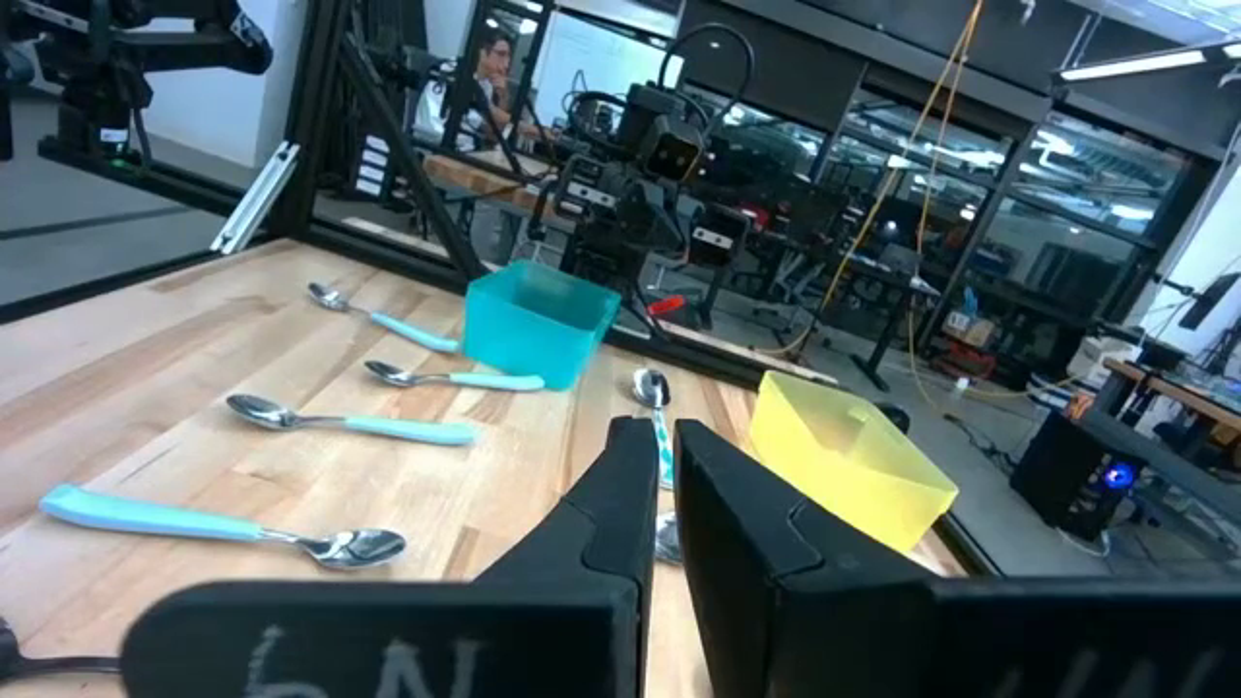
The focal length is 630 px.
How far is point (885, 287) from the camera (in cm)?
466.4
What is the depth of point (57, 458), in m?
0.310
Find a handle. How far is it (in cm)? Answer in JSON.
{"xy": [92, 510], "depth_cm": 27.9}
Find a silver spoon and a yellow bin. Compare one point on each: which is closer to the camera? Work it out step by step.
Silver spoon: pixel (369, 545), depth ≈ 31.5 cm
Yellow bin: pixel (902, 497), depth ≈ 49.0 cm
Compare the depths: 31.5 < 49.0
Closer to the camera: silver spoon
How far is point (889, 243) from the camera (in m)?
4.501
